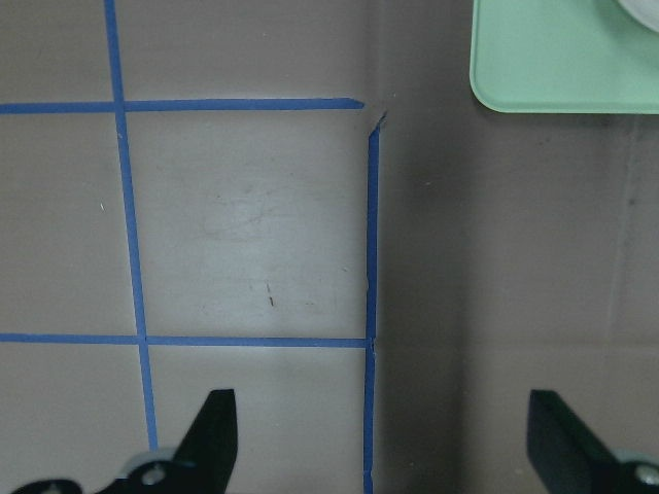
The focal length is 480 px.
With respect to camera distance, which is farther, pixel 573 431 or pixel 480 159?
pixel 480 159

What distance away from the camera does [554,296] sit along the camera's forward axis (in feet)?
1.570

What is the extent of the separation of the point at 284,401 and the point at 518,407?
24.8 centimetres

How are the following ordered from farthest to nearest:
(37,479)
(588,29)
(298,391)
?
(37,479), (298,391), (588,29)

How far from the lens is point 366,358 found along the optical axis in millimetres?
502

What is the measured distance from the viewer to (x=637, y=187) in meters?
0.452

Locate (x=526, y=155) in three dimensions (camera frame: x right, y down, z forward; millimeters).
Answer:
(176, -85, 449)

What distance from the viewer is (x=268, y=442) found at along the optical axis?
530 millimetres

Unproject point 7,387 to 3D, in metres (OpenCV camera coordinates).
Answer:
(-0.364, 0.156, 0.528)

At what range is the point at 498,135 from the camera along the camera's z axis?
0.446 m

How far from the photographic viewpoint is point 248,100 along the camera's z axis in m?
0.447

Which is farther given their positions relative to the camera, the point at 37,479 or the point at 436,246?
the point at 37,479

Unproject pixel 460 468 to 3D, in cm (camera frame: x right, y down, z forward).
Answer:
(13.5, 24.4, 52.8)

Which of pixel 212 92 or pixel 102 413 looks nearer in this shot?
pixel 212 92

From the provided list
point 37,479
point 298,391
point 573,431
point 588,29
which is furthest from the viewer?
point 37,479

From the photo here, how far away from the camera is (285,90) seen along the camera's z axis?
1.457 ft

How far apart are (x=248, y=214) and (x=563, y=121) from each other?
0.308 m

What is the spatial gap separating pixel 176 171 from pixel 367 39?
0.711ft

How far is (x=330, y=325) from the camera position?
0.495 m

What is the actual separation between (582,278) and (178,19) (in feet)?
1.487

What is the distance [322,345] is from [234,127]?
0.235 meters

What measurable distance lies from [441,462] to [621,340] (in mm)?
228

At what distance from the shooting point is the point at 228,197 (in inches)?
18.45
